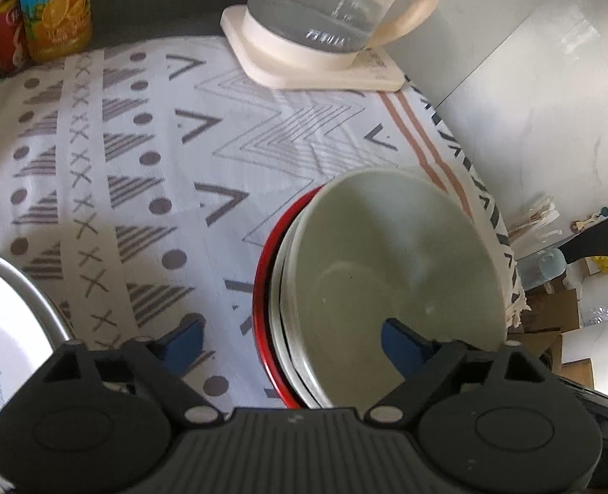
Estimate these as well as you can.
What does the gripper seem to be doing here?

It seems to be gripping or about to grip the edge of a stack of dishes.

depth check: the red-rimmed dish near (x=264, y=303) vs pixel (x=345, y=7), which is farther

pixel (x=345, y=7)

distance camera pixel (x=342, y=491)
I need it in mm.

40

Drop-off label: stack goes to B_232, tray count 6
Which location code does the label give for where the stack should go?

B_232

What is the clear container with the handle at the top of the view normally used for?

It is normally used for holding and pouring liquids.

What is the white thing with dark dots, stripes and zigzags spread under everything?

A patterned tablecloth

